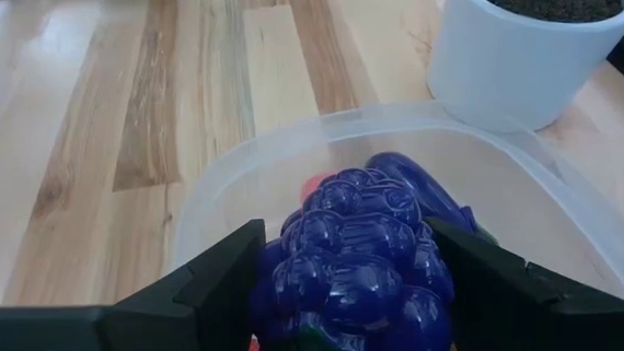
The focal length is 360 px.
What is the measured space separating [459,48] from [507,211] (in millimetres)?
98

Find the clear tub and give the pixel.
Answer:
(232, 179)

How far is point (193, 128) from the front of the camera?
0.773 feet

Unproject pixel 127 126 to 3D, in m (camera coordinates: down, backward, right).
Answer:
(-0.033, -0.238, -0.125)

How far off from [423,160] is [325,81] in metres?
0.094

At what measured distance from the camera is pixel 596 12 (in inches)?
7.18

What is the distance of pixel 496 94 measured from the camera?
0.208 metres

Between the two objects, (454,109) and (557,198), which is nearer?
(557,198)

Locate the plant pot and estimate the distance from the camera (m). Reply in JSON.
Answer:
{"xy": [528, 47], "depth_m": 0.181}

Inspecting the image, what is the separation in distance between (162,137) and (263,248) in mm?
168

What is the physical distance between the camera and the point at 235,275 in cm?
7.6

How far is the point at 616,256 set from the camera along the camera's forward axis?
0.581 feet

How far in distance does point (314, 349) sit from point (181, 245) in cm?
13.6

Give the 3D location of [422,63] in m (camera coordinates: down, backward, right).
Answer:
(-0.086, -0.272, 0.084)

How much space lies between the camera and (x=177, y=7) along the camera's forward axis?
0.326 metres

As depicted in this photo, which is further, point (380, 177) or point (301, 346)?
point (380, 177)

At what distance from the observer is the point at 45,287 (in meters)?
0.174

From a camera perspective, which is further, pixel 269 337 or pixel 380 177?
pixel 380 177

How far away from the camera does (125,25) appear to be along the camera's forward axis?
0.311 metres
